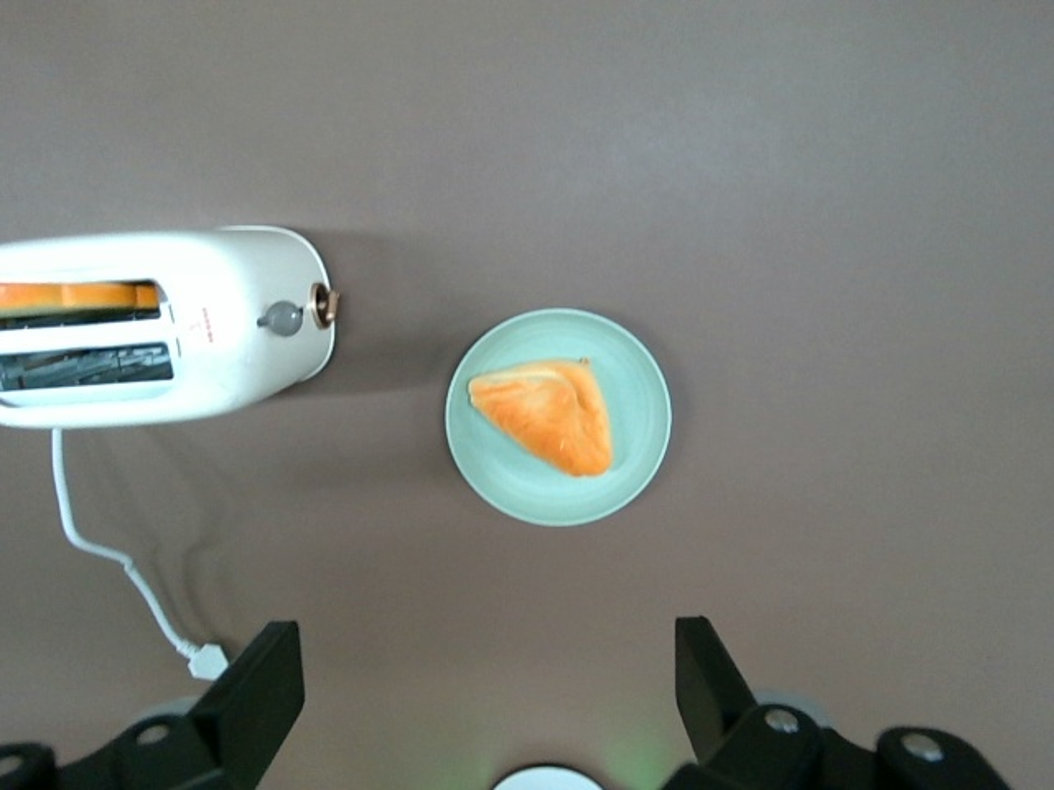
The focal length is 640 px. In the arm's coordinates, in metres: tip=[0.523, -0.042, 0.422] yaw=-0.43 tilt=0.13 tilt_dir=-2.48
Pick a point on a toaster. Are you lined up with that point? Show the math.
Toaster: at (167, 321)
Where the gripper would land: (553, 341)
Gap right in the picture ≈ -0.248 m
Gap up in the picture ≈ 0.042 m
Picture right, in the arm's axes = (cos(yaw), sin(yaw)) = (cos(-0.43), sin(-0.43)) = (0.909, -0.417)
Picture up, in the arm's axes = (-sin(yaw), cos(yaw)) = (0.417, 0.909)
Move = gap right · picture right + gap up · picture up = -0.248 · (0.909, -0.417) + 0.042 · (0.417, 0.909) = (-0.208, 0.142) m
New position = tip + move = (0.523, -0.042) + (-0.208, 0.142) = (0.315, 0.100) m
Distance to move = √((-0.208)² + 0.142²) = 0.252 m
Lined up (within 0.02 m)? 0.252 ≥ 0.02, so no
